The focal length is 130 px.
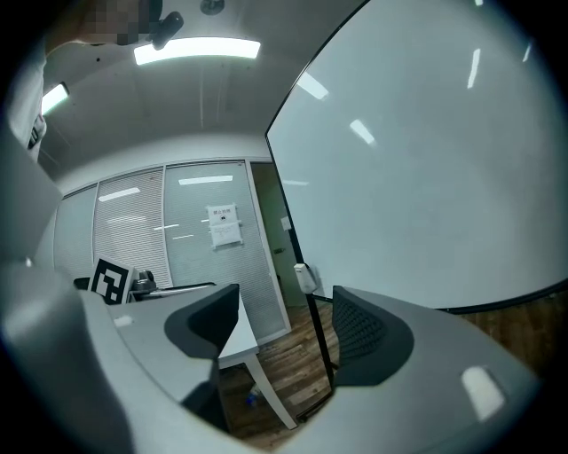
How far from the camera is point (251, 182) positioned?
1720 mm

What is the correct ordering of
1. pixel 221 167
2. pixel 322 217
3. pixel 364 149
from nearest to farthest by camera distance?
pixel 364 149 → pixel 322 217 → pixel 221 167

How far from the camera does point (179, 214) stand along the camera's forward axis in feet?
4.199

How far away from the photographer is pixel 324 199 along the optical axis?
0.433m

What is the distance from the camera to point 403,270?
0.818ft

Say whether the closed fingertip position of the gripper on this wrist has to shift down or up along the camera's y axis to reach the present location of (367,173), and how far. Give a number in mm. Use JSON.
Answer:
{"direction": "up", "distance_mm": 183}

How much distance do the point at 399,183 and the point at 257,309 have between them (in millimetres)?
1636

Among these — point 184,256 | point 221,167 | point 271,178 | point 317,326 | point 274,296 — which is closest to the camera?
point 317,326

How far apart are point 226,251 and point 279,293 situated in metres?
0.784

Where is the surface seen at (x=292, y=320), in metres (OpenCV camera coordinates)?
(0.109, 1.327, 1.611)

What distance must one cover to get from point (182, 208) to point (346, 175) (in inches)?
64.70

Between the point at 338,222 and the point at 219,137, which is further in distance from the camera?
the point at 219,137

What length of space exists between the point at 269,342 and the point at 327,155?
6.134ft

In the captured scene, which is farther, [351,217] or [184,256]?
[184,256]

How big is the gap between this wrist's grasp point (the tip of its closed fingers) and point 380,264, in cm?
32.7

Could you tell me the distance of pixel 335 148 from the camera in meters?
0.359

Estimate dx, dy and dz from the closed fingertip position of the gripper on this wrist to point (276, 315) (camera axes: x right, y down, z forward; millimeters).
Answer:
(-89, 1027, 1303)

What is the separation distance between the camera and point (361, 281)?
0.351 metres

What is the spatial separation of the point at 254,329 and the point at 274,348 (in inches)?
12.35

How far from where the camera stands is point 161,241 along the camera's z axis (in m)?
1.139

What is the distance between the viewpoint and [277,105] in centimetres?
191.1

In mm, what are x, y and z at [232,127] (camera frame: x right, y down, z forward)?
(-855, -1614, 1860)

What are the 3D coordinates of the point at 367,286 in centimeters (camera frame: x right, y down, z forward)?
(24.3, 18.3, 33.4)

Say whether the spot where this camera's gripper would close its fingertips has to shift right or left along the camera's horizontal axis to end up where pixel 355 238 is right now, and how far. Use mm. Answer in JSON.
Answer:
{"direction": "right", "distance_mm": 211}

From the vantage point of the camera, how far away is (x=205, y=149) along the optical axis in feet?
5.199

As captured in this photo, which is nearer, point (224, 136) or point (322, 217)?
point (322, 217)

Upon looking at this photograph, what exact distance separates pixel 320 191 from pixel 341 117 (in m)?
0.244
